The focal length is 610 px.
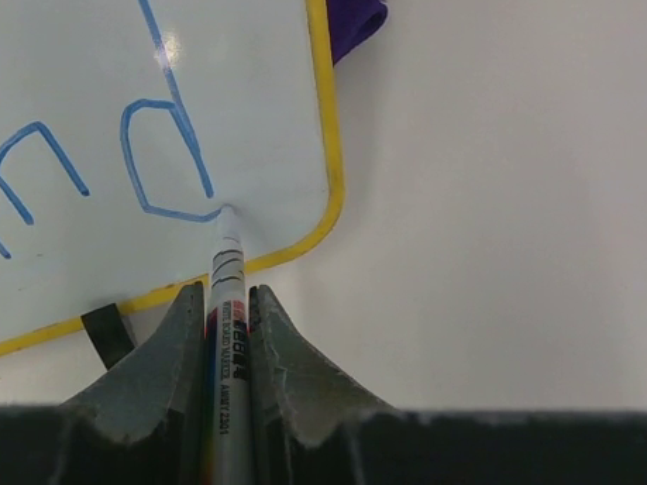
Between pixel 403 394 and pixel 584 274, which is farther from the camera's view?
pixel 584 274

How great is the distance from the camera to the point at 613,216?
28.4cm

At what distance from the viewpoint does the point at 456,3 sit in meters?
0.310

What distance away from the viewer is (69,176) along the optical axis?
18.0 centimetres

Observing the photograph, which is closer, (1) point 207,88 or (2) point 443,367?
(1) point 207,88

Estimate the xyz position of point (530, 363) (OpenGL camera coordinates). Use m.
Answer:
(0.081, -0.048, -0.258)

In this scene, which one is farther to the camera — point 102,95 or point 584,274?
point 584,274

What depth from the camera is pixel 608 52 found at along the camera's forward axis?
31.1 centimetres

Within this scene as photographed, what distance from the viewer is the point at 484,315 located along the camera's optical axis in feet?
0.860

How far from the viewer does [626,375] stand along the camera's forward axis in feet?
0.859

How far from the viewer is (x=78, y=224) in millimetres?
190

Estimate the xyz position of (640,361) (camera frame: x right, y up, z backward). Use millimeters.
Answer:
(125, -47, -265)

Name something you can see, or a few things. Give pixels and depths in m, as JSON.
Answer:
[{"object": "marker", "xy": [226, 269], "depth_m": 0.148}]

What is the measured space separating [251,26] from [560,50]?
19.0cm

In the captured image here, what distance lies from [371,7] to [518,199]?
0.347 ft

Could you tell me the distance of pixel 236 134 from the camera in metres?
0.194

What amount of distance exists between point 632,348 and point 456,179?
9.7 cm

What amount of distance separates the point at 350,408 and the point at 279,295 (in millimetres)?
175
